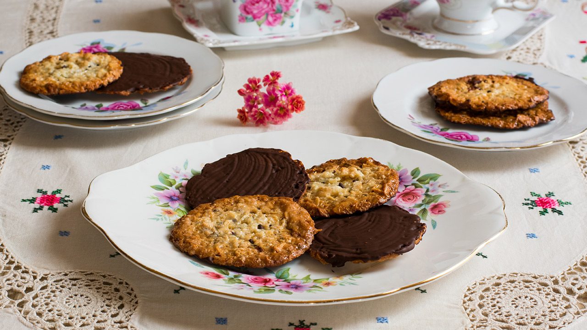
Question: From the image, estimate how long the almond cookie at pixel (246, 231) really is.
Answer: 0.082 m

Question: Could you tell me whether the pink flower cluster at pixel (268, 101) would fit into a gap 0.09 m wide? (Y/N)
Answer: Y

Question: quick check: the almond cookie at pixel (246, 231) or the pink flower cluster at pixel (268, 101) closer to cam?
Answer: the almond cookie

Question: What's the as-the-crow-flies distance from the almond cookie at pixel (246, 231) to the pink flower cluster at pixel (268, 101)?
Answer: 0.181 m

